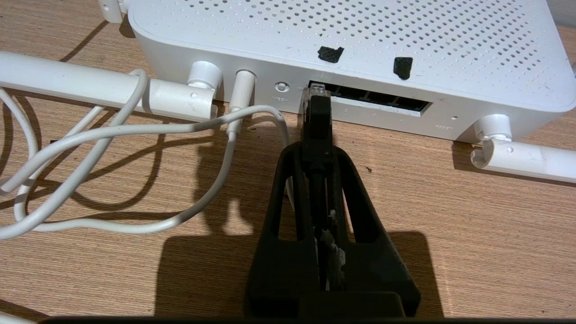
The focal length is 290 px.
### Depth estimate for the desk at (450, 225), please.
127 mm

### The spot at (244, 60) — depth?
113 mm

### For this image, determine the depth of the spot at (307, 93).
119 mm

### Give the depth of the spot at (489, 301) relative to the camera.
115 mm

### Please tell me the depth of the spot at (90, 75) as seen from the camera.
109 mm

### How distant is the desk at (450, 225) from the spot at (132, 263)?
130 mm

